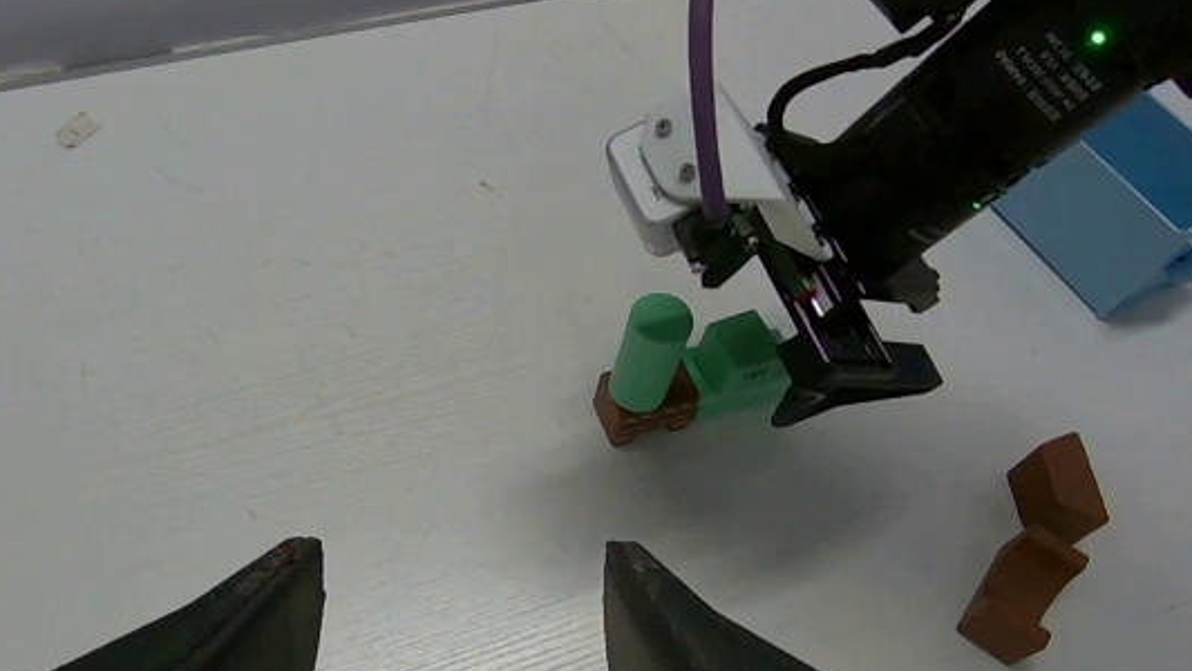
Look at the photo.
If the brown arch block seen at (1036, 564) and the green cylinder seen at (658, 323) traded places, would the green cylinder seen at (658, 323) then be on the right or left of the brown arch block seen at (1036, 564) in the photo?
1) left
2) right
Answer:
2)
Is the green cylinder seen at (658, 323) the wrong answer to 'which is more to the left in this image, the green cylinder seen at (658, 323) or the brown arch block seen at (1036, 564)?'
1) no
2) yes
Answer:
1)
